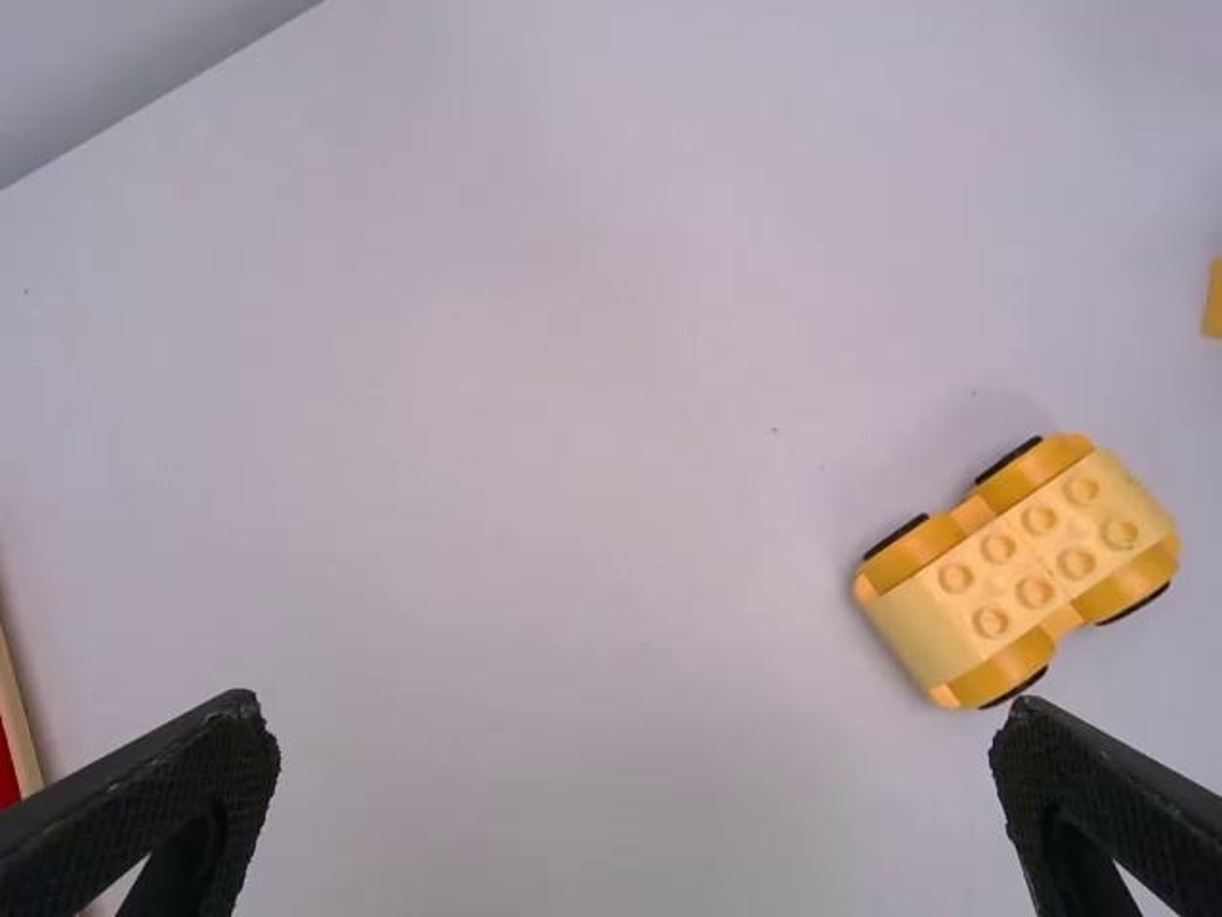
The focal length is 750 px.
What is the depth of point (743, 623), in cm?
26.6
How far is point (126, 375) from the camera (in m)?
0.33
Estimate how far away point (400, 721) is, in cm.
27.4
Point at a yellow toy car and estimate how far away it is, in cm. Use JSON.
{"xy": [1058, 543], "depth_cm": 22.4}
